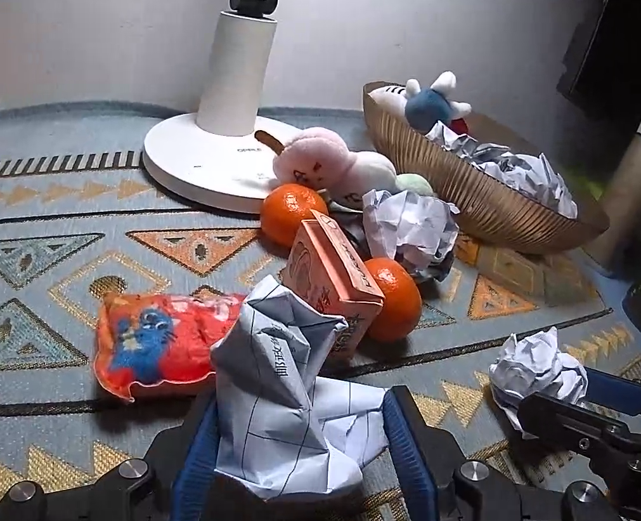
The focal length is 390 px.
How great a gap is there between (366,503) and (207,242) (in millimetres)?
161

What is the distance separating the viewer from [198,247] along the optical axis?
0.698 feet

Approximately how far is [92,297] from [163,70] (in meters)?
0.255

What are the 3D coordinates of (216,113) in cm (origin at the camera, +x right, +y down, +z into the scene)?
(-8.2, -12.0, 29.2)

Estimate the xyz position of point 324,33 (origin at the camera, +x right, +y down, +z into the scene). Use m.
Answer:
(0.006, -0.232, 0.351)

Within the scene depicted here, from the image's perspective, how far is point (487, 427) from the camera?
17.0 cm

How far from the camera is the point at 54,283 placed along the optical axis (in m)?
0.162

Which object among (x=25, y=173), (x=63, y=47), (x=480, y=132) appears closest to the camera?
(x=25, y=173)

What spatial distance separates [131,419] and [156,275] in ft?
0.268

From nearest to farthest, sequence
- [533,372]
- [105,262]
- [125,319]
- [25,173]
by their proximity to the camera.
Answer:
[125,319] → [533,372] → [105,262] → [25,173]

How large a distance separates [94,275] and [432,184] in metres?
0.227

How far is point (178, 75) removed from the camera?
0.327 m

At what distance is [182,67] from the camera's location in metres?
0.324

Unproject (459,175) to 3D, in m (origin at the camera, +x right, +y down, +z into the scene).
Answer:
(0.094, -0.059, 0.249)

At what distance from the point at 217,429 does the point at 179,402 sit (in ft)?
0.151

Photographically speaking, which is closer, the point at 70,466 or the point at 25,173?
the point at 70,466

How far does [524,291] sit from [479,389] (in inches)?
5.26

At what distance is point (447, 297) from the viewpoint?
0.245m

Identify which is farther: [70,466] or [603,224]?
[603,224]

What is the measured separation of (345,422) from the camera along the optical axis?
11.2 cm

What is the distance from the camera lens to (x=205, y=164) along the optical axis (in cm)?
25.6

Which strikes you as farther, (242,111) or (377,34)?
(377,34)

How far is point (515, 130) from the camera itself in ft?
1.725
